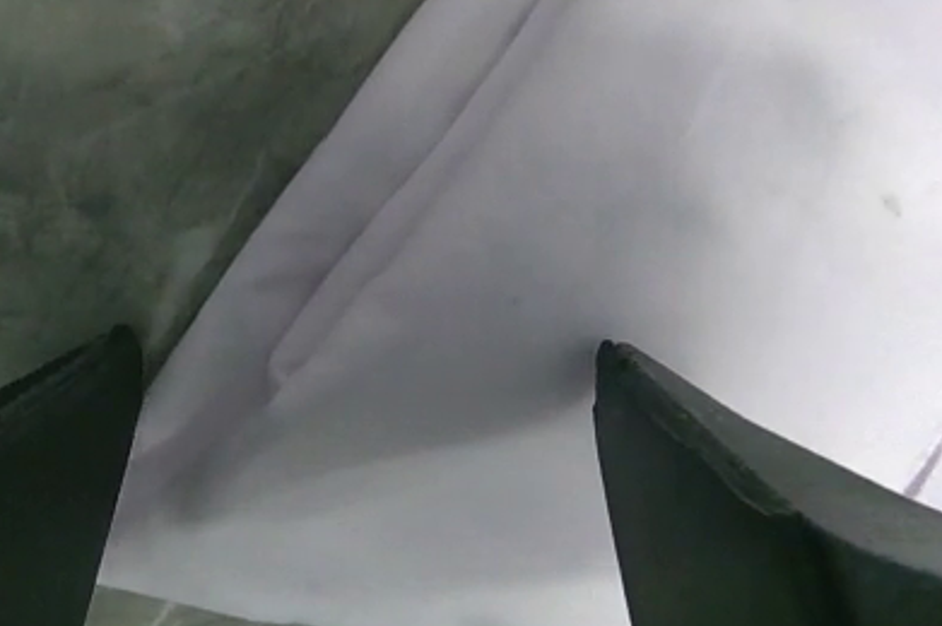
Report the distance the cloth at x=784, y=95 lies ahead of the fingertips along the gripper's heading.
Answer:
33 mm.
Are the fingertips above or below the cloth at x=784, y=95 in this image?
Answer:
Below.
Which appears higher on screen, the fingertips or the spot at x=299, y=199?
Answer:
The spot at x=299, y=199.
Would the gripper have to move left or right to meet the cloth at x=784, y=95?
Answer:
Right.
